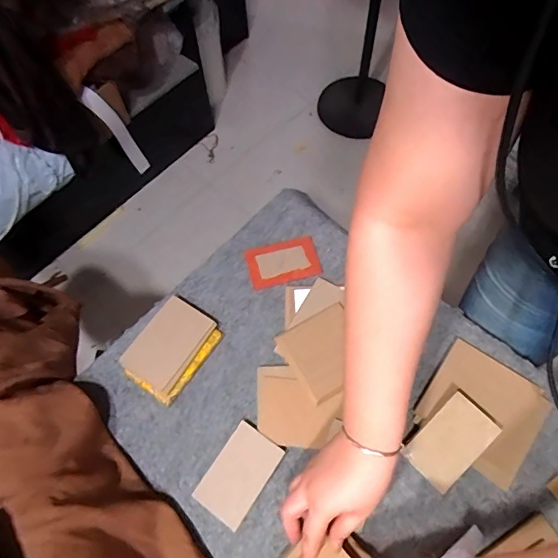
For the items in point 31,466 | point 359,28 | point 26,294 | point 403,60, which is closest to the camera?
point 403,60

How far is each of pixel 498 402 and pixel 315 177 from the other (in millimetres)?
1423

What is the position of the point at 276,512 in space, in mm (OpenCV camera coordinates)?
(-3, 291, 545)

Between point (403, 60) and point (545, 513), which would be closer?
point (403, 60)

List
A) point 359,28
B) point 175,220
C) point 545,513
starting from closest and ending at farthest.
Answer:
point 545,513 → point 175,220 → point 359,28

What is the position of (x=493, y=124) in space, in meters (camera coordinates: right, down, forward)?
(0.137, -0.098, 0.278)

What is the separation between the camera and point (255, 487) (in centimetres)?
55.2

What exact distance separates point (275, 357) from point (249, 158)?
49.18 inches

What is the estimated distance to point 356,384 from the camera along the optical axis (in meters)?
0.425

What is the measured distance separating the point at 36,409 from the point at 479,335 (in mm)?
597

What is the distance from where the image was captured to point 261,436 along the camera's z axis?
573 mm

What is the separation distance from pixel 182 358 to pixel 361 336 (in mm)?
301

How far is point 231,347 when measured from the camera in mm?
640

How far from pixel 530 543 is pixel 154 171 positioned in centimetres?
154.5

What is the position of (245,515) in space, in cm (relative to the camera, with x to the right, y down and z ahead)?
(-4.1, 29.2, 54.0)

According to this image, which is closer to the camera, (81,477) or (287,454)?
(81,477)

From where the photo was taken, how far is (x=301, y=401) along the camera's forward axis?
1.929ft

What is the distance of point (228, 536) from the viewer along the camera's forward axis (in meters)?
0.533

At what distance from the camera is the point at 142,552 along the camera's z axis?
48.3cm

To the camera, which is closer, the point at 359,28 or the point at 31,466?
the point at 31,466

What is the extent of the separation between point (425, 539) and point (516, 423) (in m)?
0.187

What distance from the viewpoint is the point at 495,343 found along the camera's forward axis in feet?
2.082

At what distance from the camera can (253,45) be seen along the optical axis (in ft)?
6.990
